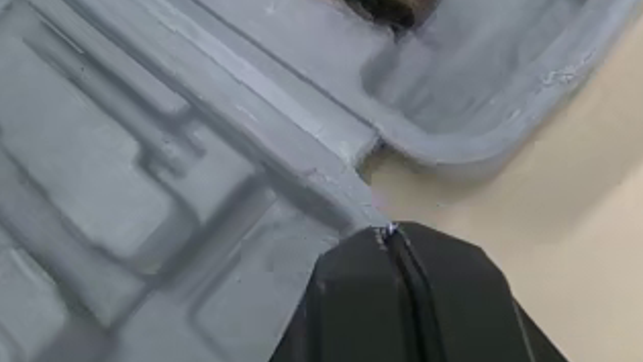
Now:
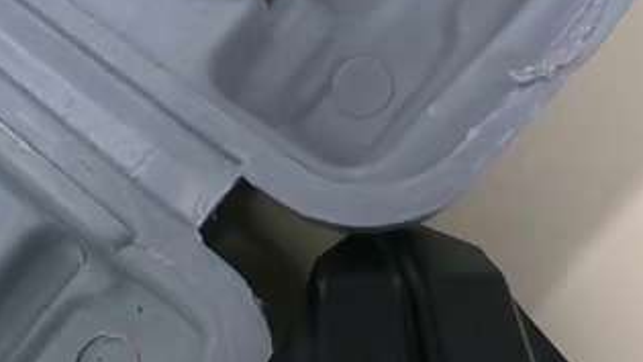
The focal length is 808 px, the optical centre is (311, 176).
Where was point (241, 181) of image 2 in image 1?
[380, 141]
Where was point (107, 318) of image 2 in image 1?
[291, 228]
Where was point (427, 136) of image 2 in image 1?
[491, 115]
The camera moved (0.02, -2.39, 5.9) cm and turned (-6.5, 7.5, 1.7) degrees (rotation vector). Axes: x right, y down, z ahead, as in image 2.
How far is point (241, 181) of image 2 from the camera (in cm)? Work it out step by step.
Match in image 1: (380, 141)
Lens distortion: small
Corrected for the turn = (380, 141) rotated by (6.5, -7.5, -1.7) degrees = (272, 48)
Parallax in y = 48 − 181 = -133 px
Pixels from centre = 48 − 176 = -128 px
Depth = (focal length × move down − pixels from centre × move ahead) / parallax = (808 × (-2.39) − (-128) × 5.9) / (-133) = (-1931.12 − (-755.2)) / (-133) = -1175.92 / (-133) = 8.8 cm
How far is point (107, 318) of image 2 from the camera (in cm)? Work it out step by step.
Match in image 1: (291, 228)
Lens distortion: small
Corrected for the turn = (291, 228) rotated by (6.5, -7.5, -1.7) degrees = (184, 138)
Parallax in y = 138 − 318 = -180 px
Pixels from centre = 138 − 176 = -38 px
Depth = (focal length × move down − pixels from centre × move ahead) / parallax = (808 × (-2.39) − (-38) × 5.9) / (-180) = (-1931.12 − (-224.2)) / (-180) = -1706.92 / (-180) = 9.5 cm
